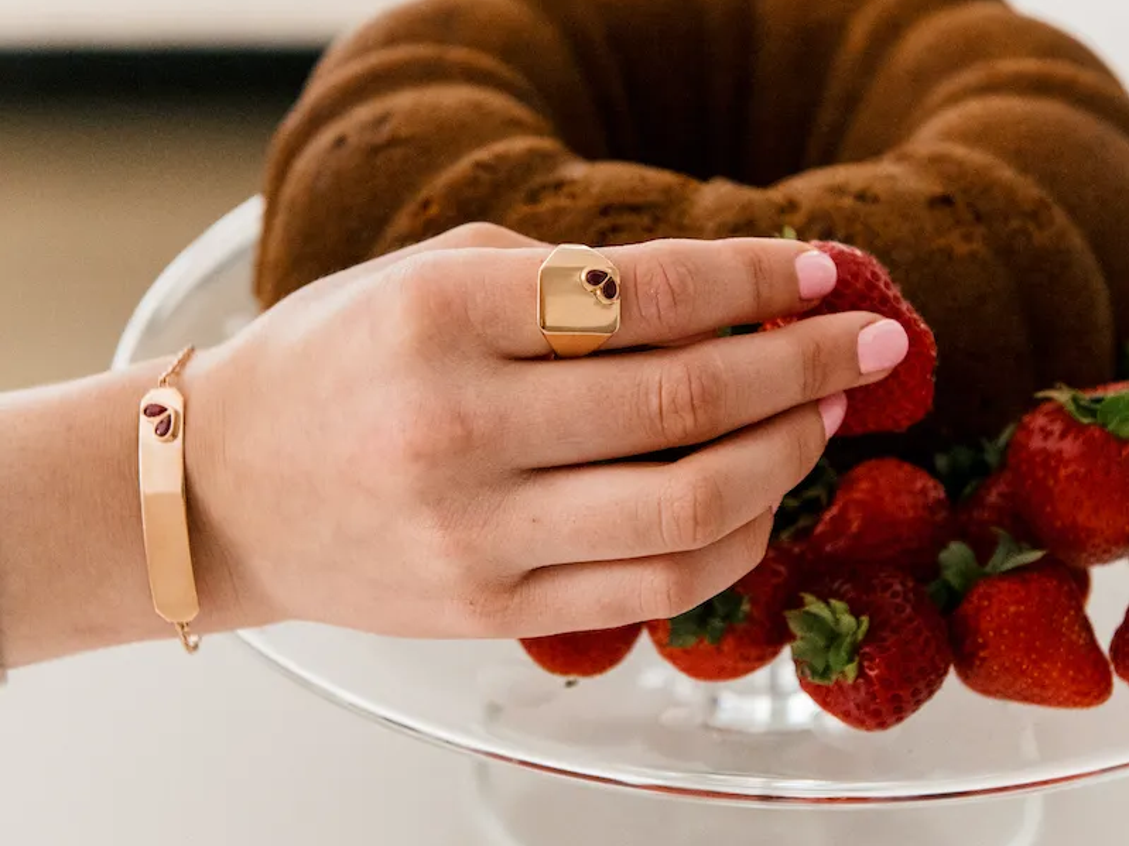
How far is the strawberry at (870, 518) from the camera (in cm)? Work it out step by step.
Edge pixels: (812, 530), (950, 529)
True span ≈ 2.8 cm
Span in pixels = √((950 − 812)² + (530 − 529)²) = 138 px
Focal length ≈ 2340 px
Distance = focal length × true span / span in pixels = 2340 × 2.8 / 138 = 47.5 cm
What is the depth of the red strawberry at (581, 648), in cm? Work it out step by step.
Edge pixels: (521, 646), (642, 630)
True span ≈ 2.5 cm
Span in pixels = √((642 − 521)² + (646 − 630)²) = 122 px
Distance = focal length × true span / span in pixels = 2340 × 2.5 / 122 = 48.0 cm
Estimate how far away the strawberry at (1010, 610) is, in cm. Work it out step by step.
Edge pixels: (931, 590), (1085, 590)
True span ≈ 3.0 cm
Span in pixels = 1085 − 931 = 154 px
Distance = focal length × true span / span in pixels = 2340 × 3.0 / 154 = 45.6 cm
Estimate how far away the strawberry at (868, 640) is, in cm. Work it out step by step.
Edge pixels: (790, 647), (950, 647)
True span ≈ 3.1 cm
Span in pixels = 950 − 790 = 160 px
Distance = focal length × true span / span in pixels = 2340 × 3.1 / 160 = 45.3 cm
